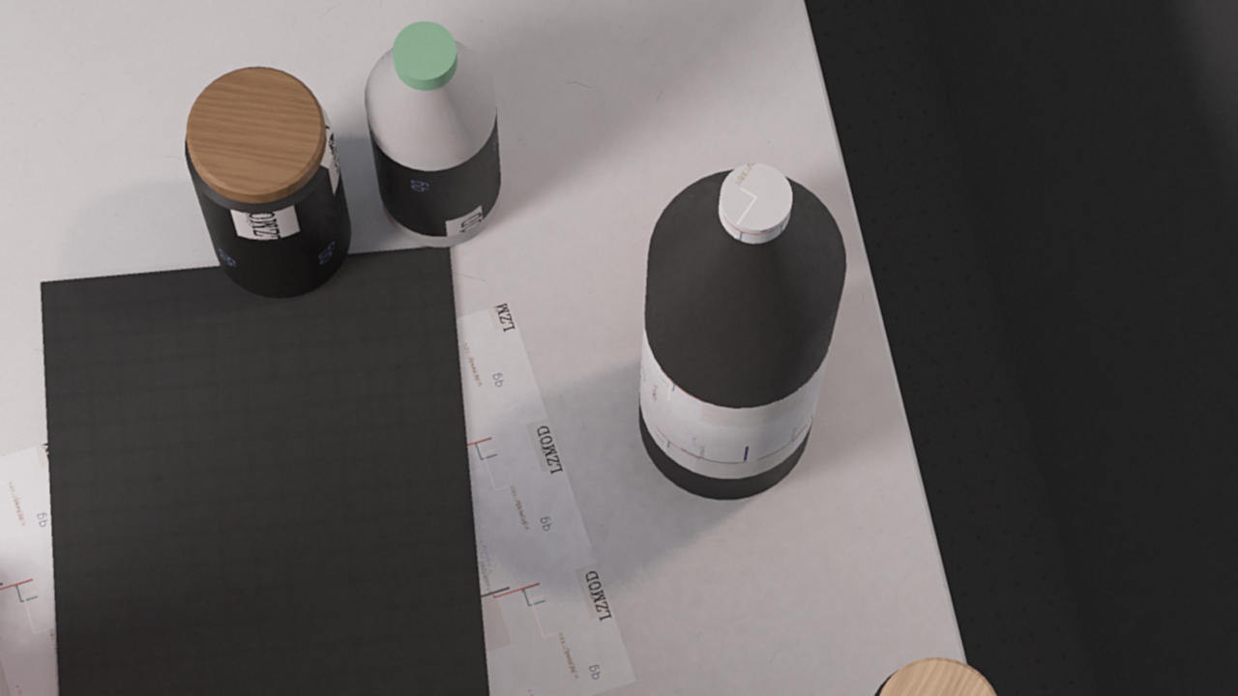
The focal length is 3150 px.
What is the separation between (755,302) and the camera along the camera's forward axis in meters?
1.354

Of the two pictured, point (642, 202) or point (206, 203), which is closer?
point (206, 203)

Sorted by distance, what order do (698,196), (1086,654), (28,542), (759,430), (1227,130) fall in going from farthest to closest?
(1086,654) > (1227,130) > (28,542) > (759,430) > (698,196)

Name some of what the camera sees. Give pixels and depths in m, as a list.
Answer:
- bottle (737, 330): 1.366 m

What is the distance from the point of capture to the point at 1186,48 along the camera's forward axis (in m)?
1.895

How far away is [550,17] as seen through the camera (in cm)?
168.0

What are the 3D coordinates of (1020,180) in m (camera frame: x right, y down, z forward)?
(0.310, -0.130, 2.432)

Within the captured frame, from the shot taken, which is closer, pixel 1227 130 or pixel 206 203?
pixel 206 203

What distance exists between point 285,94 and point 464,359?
18.9cm

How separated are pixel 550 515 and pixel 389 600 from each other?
9.2 cm

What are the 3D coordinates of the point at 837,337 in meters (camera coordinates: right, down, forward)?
(0.112, -0.005, 1.625)

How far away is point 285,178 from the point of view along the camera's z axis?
1.489m

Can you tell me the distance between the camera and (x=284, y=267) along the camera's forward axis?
1576 mm

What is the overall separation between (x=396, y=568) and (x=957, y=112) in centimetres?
116.3

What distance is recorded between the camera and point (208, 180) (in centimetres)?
149.2

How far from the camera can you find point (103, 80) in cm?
166.6

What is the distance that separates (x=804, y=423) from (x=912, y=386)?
3.502 ft

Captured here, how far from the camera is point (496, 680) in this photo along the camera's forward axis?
156.5 cm
